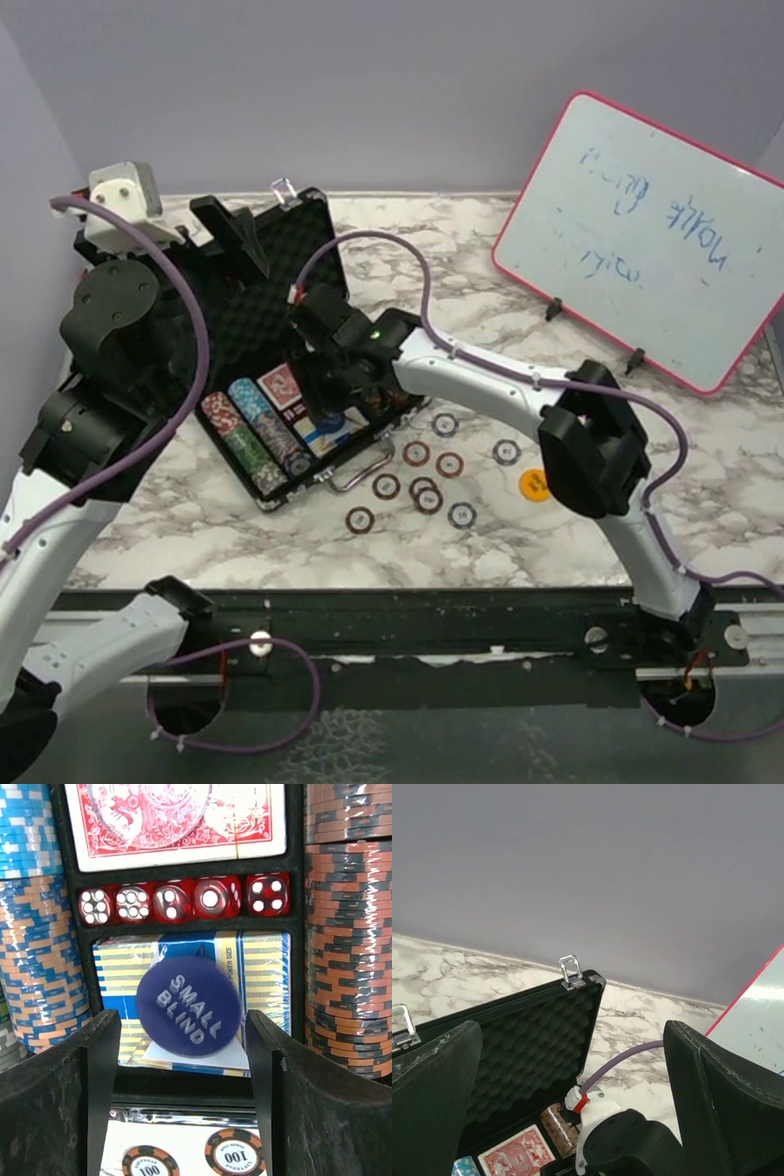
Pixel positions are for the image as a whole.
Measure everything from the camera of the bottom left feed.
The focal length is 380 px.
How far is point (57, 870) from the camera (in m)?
0.17
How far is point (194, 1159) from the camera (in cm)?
24.7
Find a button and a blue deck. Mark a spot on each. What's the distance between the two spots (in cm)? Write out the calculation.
Button: pixel (188, 1006), depth ~ 16.6 cm
Blue deck: pixel (262, 966), depth ~ 16.6 cm
Gap across the image ~ 3.7 cm
Depth gap = 16.6 - 16.6 = 0.0 cm
Total distance = sqrt(gap across the image**2 + depth gap**2) = sqrt(3.7**2 + 0.0**2) = 3.7 cm
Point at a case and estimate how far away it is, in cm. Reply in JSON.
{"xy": [298, 888], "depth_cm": 15.6}
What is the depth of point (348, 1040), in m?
0.15
